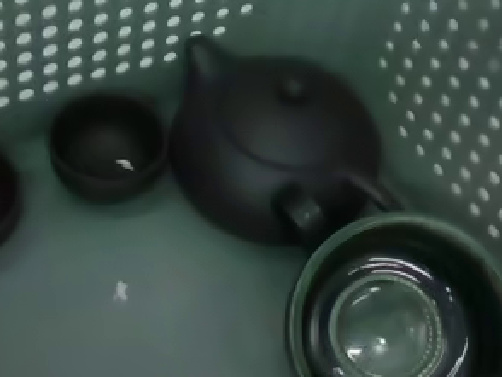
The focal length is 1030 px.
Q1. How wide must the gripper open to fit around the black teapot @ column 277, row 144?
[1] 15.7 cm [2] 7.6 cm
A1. 2

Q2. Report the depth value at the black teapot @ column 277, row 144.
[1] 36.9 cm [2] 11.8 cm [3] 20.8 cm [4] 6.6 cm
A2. 1

